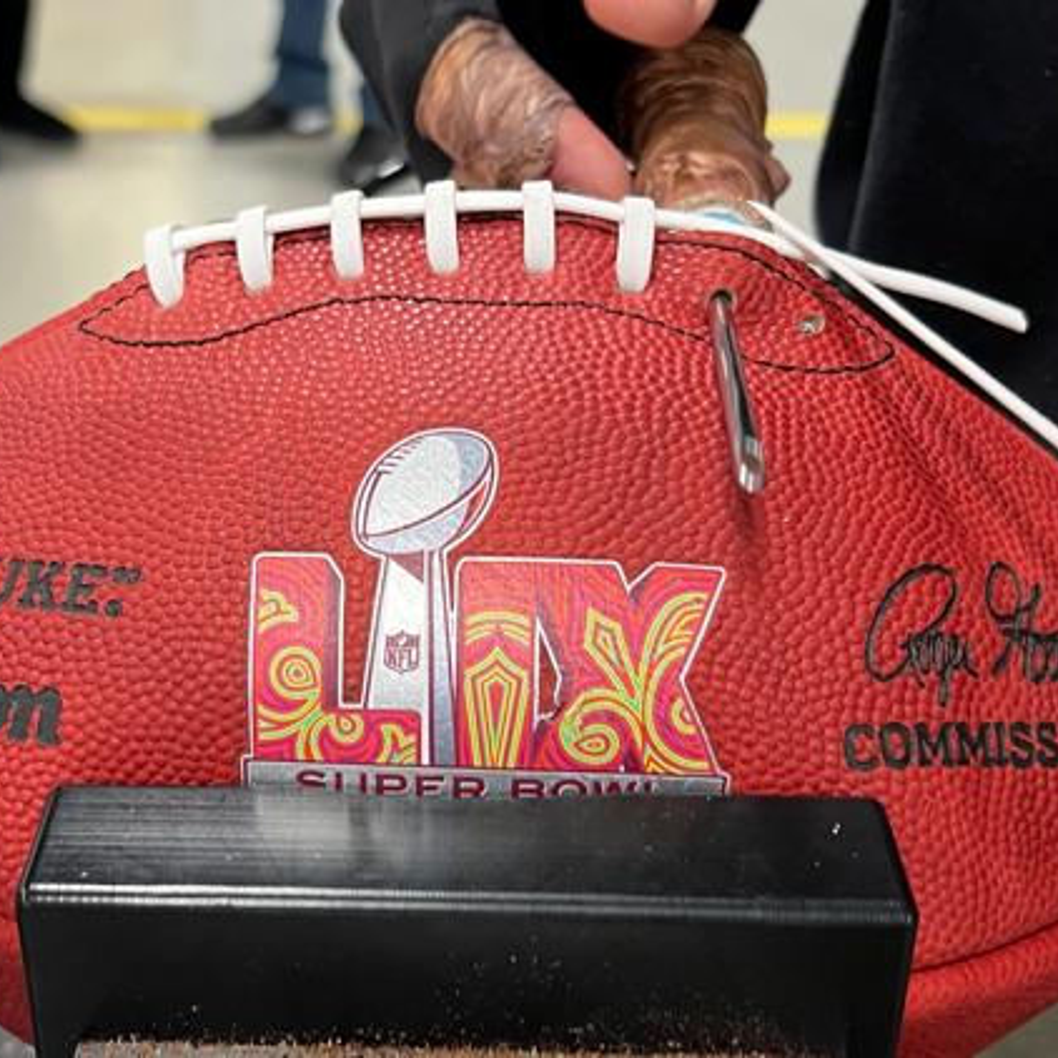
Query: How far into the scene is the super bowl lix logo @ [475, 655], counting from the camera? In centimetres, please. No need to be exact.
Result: 37 centimetres
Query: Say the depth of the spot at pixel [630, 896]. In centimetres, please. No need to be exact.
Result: 35 centimetres
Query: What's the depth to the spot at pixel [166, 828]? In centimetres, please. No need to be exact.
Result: 36 centimetres
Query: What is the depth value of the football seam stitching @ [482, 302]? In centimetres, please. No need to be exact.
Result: 40 centimetres
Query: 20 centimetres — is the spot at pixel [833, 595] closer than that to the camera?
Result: No
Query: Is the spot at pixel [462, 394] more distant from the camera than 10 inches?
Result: Yes
